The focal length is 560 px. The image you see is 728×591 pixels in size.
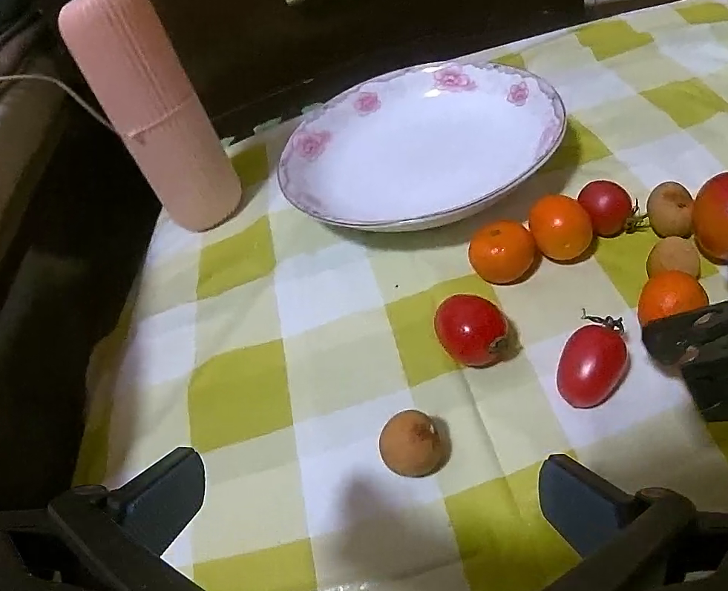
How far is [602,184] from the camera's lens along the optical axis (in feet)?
0.886

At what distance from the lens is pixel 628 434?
20.0 cm

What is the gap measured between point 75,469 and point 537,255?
0.961 ft

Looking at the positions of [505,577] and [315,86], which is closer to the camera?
[505,577]

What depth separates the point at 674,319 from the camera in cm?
18.3

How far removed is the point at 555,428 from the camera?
0.213m

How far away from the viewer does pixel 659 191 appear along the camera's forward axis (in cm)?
25.4

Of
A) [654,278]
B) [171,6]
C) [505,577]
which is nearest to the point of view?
[505,577]

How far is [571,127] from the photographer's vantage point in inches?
13.72

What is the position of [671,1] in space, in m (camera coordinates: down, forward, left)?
(-0.612, 0.886, -0.617)

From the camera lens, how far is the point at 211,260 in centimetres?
36.4

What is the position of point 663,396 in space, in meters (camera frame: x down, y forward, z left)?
(0.041, 0.206, -0.126)

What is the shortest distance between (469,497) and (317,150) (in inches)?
10.32

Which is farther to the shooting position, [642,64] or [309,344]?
[642,64]

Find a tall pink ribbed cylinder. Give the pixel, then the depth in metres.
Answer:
[151,103], 0.319 metres

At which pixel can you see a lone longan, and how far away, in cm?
[414, 444], 20.7 cm

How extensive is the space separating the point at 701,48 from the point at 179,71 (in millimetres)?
400

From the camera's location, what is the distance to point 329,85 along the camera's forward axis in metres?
0.553

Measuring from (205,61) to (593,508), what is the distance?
1.764 feet
